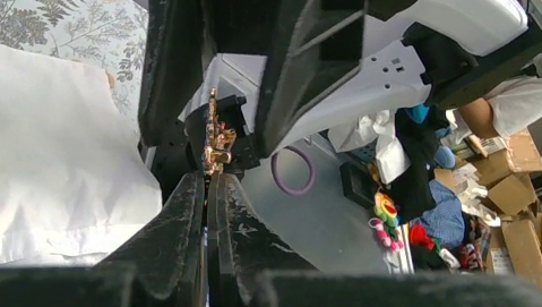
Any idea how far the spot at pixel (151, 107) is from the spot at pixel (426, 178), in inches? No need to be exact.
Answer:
Best guess: 35 in.
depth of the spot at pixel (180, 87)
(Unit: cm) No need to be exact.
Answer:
18 cm or so.
